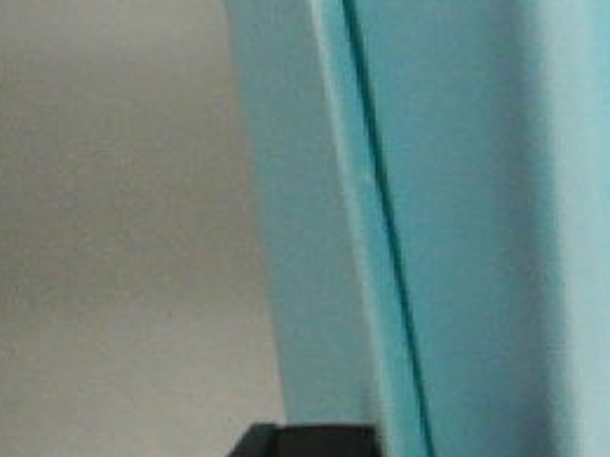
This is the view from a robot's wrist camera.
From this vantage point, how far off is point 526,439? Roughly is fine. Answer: 0.08m
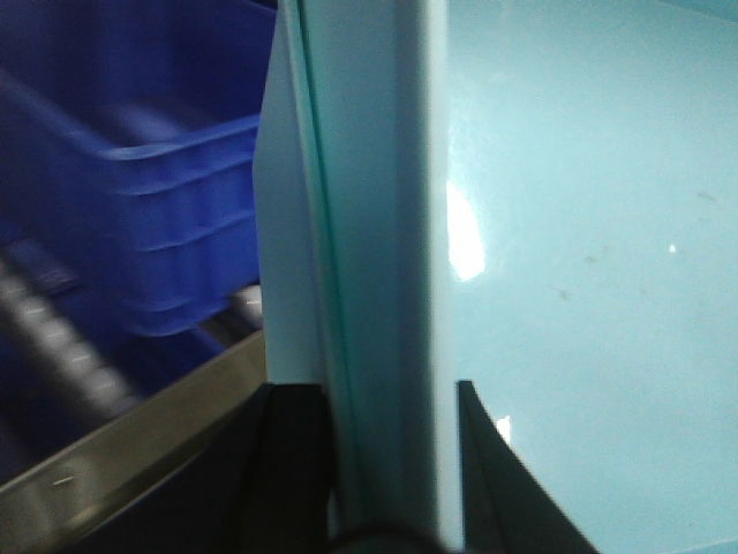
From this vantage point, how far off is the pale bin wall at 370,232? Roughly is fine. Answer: 0.09m
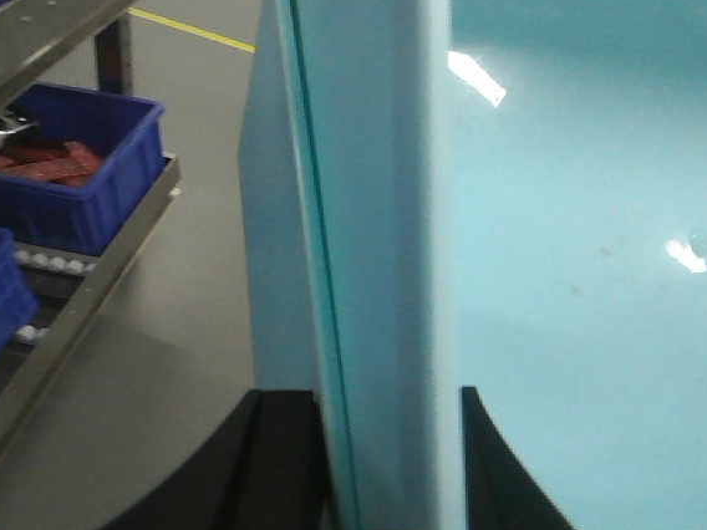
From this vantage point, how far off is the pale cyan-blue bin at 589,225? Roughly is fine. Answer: 0.22m
